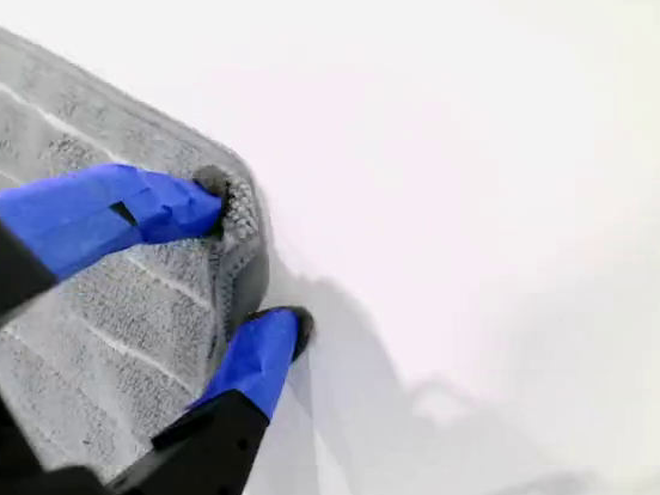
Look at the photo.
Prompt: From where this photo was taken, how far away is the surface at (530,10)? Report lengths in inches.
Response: 4.5 in

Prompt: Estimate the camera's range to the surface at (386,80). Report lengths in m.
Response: 0.129 m

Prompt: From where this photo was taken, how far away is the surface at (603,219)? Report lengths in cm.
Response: 11.2 cm

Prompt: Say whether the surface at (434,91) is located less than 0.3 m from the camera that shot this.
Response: yes

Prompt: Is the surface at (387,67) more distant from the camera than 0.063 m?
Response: yes

